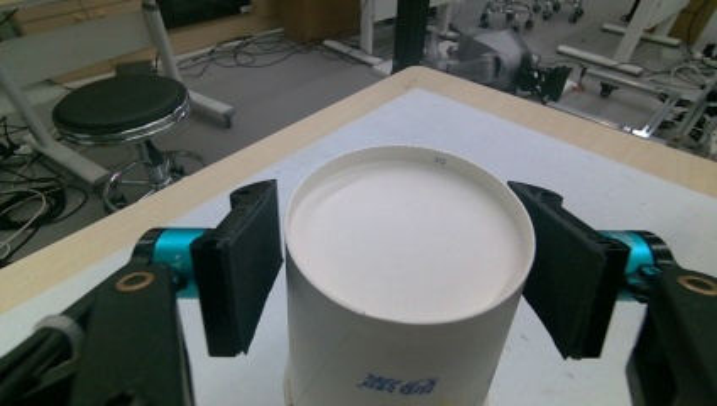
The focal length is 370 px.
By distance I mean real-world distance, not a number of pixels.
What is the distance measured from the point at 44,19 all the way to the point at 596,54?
287.6cm

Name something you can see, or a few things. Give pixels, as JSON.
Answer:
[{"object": "topmost cup", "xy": [406, 246]}]

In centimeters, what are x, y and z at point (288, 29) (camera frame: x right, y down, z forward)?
(-47.5, -116.6, 246.5)

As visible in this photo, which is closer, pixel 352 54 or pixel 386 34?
pixel 352 54

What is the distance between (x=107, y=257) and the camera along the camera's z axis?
0.962 feet

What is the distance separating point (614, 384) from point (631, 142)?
0.36m

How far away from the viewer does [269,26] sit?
8.562 ft

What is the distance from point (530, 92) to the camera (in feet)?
5.84

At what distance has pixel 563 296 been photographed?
77mm

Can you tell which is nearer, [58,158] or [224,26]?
[58,158]

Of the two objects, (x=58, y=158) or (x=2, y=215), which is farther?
(x=58, y=158)

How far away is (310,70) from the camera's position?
2.14m

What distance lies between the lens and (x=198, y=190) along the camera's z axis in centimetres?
37.7

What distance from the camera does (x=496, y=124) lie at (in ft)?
1.50

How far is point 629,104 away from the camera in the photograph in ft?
6.17

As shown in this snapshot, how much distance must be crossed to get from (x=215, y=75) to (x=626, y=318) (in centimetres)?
222.5

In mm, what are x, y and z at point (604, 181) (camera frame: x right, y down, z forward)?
(254, -22, 377)

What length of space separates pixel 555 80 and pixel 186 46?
6.944ft
